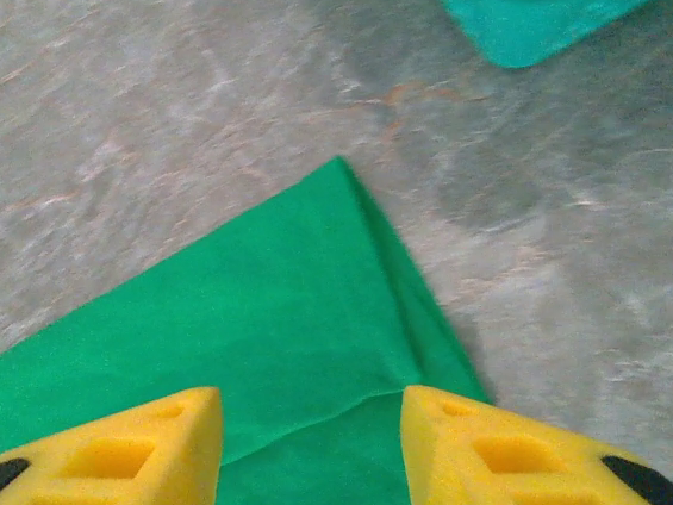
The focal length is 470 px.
<question>Fingertips to the teal plastic basket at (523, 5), what's the distance?
A. 23.8 centimetres B. 5.5 centimetres C. 11.5 centimetres D. 2.7 centimetres</question>
<answer>C. 11.5 centimetres</answer>
<question>If the jaws kept going straight ahead, would they pass within 2 centimetres of the green cloth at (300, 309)?
A. No B. Yes</question>
<answer>A. No</answer>
<question>How much reach is still needed along the approach axis to get level with the green cloth?
A. 12.4 centimetres B. 8.2 centimetres</question>
<answer>B. 8.2 centimetres</answer>
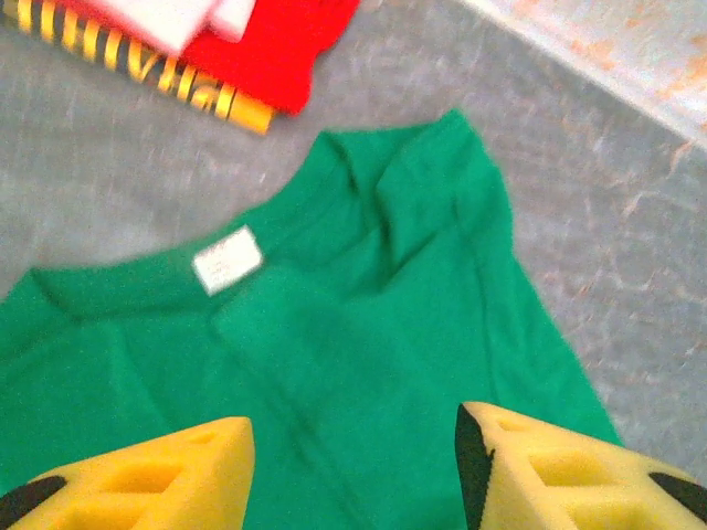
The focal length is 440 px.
<question>Fingertips to the green t-shirt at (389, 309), what's the distance?
A. 7.3 centimetres B. 15.0 centimetres</question>
<answer>B. 15.0 centimetres</answer>
<question>If the jaws kept going straight ahead, would they pass within 3.8 centimetres of the white label?
A. Yes B. No</question>
<answer>B. No</answer>
<question>How much reach is still needed along the approach axis to get level with the white label?
A. 13.1 centimetres B. 21.7 centimetres</question>
<answer>A. 13.1 centimetres</answer>
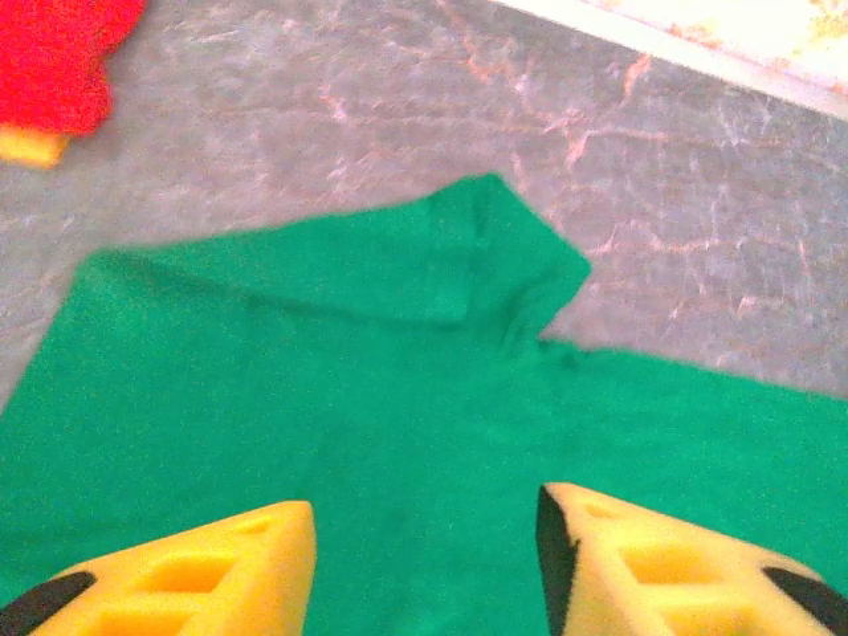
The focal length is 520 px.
<question>Fingertips to the green fabric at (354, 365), what's the distance?
A. 2.7 centimetres B. 15.6 centimetres C. 4.8 centimetres D. 8.7 centimetres</question>
<answer>B. 15.6 centimetres</answer>
